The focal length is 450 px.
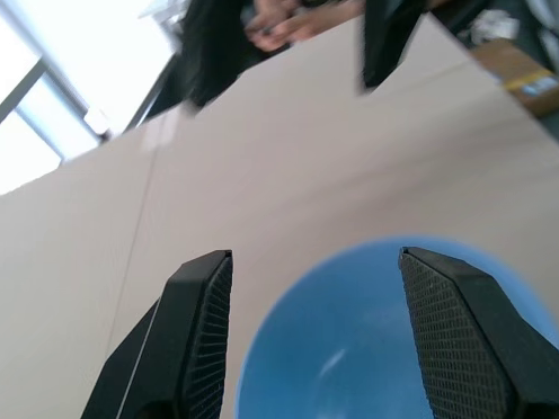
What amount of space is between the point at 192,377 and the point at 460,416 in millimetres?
44

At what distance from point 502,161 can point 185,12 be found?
257 mm

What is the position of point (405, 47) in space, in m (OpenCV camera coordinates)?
(0.035, -0.045, 0.126)

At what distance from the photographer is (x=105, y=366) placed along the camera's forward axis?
65mm

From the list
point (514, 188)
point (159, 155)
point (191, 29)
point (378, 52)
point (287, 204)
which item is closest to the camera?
point (378, 52)

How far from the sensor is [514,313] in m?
0.068

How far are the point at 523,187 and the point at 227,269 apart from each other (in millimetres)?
278

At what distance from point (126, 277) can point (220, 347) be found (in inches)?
15.11

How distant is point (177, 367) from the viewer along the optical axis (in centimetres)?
6.2

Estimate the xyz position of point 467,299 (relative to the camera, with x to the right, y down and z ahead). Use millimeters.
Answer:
(30, 14, 71)

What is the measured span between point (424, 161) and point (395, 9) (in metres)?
0.258

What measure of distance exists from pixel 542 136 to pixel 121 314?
1.237 ft

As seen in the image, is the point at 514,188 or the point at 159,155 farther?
the point at 159,155

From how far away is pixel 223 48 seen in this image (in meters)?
0.174

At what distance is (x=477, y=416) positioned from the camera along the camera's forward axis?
6.5 centimetres

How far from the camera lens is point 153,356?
0.064m

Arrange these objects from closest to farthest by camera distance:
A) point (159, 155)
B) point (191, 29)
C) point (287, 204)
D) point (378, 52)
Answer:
point (378, 52)
point (191, 29)
point (287, 204)
point (159, 155)

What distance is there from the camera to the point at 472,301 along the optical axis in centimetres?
7.0

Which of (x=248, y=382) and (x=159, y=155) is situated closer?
(x=248, y=382)

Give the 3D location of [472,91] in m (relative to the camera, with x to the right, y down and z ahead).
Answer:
(0.171, -0.104, 0.395)

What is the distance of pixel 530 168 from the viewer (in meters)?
0.312

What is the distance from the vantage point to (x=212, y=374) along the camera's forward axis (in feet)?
0.244
